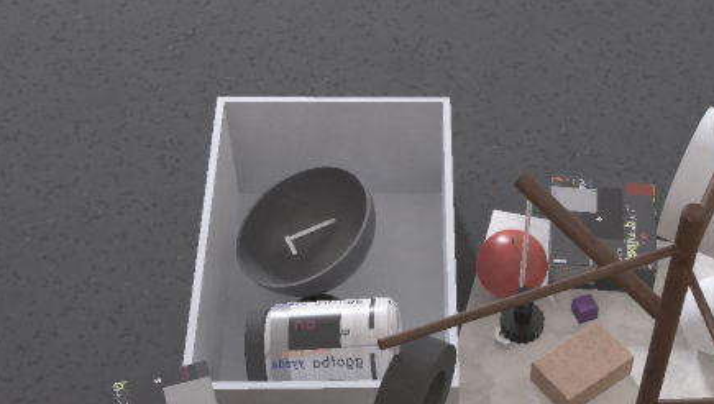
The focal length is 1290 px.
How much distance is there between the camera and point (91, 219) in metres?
1.204

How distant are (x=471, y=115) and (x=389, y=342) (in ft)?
2.332

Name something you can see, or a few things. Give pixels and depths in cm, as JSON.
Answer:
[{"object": "jar", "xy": [320, 340], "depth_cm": 96.6}]

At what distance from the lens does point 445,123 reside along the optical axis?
3.609 ft

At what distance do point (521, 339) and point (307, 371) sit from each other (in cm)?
21.2

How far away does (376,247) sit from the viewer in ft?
3.819

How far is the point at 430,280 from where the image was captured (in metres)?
1.137

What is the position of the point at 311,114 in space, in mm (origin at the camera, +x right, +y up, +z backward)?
(-39, 76, -1133)

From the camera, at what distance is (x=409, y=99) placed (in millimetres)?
1121

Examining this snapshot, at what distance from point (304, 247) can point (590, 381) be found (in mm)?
270

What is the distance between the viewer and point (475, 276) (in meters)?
1.142

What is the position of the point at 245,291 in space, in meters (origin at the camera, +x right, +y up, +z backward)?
(-0.097, -0.078, -1.136)

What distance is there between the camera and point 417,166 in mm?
1179

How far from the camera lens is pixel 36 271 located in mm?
1165
